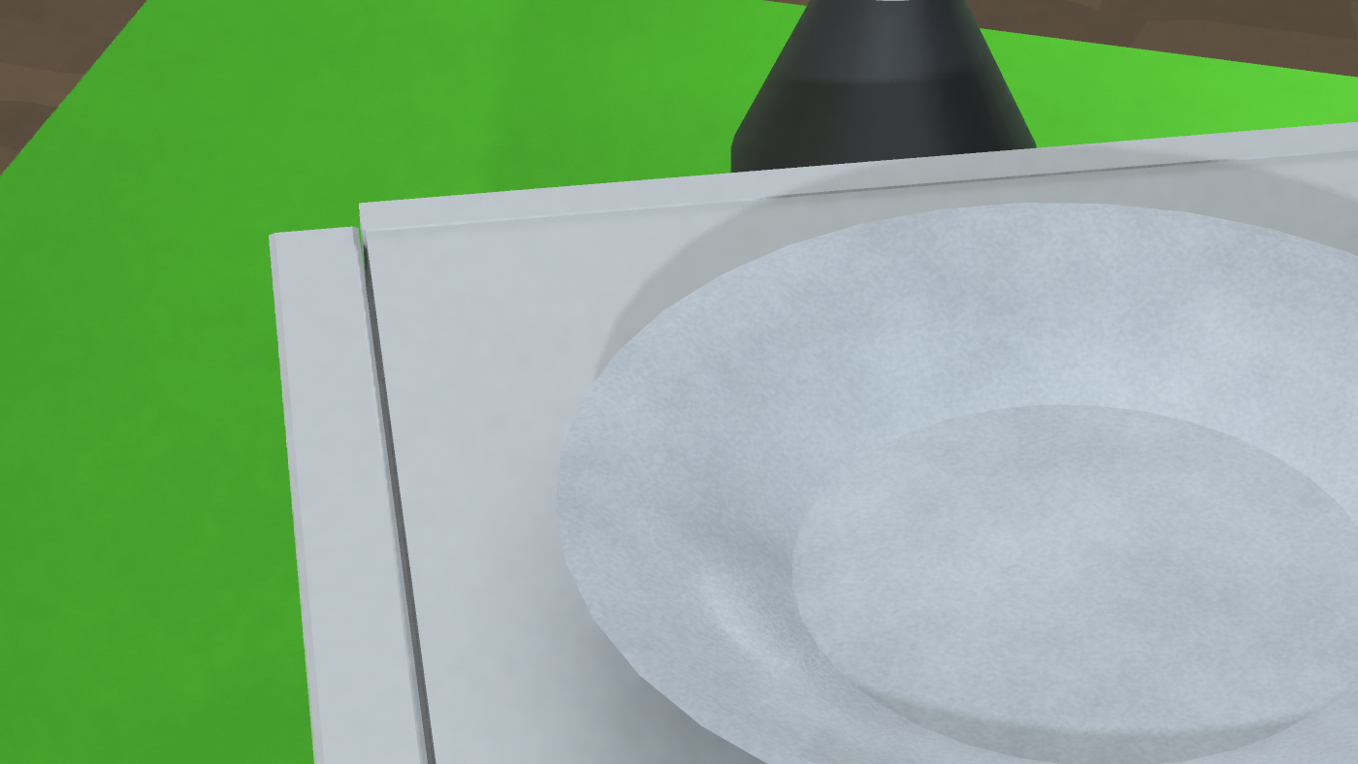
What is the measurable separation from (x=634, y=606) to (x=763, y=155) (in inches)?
9.06

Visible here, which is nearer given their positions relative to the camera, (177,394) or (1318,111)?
(177,394)

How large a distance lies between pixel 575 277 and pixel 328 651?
95mm

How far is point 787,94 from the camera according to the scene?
2.183ft

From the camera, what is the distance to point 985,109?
0.663 m

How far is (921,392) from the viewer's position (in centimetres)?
50.8

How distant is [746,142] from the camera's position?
2.219 ft

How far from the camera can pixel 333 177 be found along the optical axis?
0.914 m

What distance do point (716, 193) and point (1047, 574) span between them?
112mm

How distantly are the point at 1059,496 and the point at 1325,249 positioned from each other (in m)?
0.059

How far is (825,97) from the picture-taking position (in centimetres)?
65.8

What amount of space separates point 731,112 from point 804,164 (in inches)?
11.01

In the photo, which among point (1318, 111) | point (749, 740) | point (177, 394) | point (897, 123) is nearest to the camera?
point (749, 740)

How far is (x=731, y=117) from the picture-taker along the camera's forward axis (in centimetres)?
93.8

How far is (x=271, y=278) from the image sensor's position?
876 mm

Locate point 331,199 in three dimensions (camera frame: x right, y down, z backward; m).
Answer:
(-0.088, -0.046, -0.906)

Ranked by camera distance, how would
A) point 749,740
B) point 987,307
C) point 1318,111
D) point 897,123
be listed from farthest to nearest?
point 1318,111 → point 897,123 → point 987,307 → point 749,740

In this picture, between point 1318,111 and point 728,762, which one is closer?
point 728,762

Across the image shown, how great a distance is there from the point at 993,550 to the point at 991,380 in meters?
0.037

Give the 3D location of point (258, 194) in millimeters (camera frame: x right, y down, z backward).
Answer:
(-107, -48, -908)

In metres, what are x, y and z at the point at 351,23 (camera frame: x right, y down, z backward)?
(-0.090, -0.098, -0.981)

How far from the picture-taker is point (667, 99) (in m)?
0.946
